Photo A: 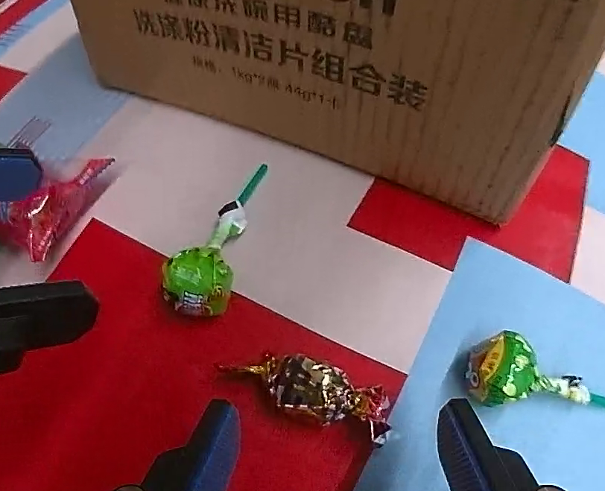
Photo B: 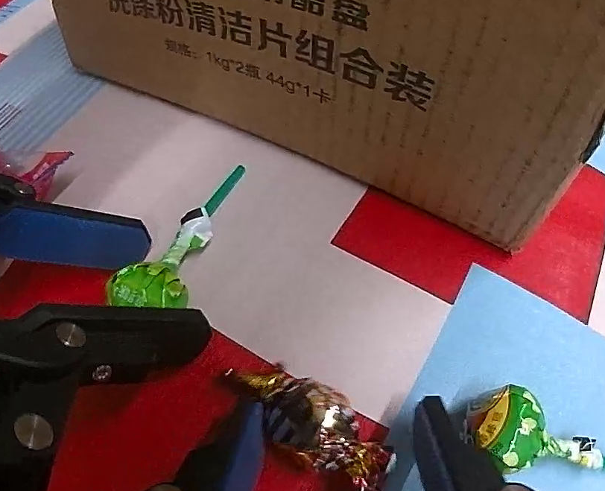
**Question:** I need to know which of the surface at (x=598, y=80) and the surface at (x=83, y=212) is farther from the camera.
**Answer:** The surface at (x=83, y=212).

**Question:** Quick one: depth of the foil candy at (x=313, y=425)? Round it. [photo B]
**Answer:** 12 cm.

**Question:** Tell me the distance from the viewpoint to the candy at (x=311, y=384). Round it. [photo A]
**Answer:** 14 cm.

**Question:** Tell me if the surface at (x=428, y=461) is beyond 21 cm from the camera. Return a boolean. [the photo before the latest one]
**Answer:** False

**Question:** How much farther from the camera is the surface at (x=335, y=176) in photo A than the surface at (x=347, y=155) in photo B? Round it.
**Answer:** 4 cm.

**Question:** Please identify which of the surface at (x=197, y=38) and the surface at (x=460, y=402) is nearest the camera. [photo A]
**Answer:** The surface at (x=460, y=402).

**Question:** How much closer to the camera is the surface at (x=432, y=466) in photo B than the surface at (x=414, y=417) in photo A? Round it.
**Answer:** 6 cm.

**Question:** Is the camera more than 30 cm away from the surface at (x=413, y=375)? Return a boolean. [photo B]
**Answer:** False

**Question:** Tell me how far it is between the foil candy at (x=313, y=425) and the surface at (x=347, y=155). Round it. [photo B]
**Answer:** 9 cm.

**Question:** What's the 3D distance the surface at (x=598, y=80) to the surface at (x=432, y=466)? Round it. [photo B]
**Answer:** 10 cm.

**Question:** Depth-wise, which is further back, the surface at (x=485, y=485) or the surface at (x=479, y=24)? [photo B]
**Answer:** The surface at (x=479, y=24).

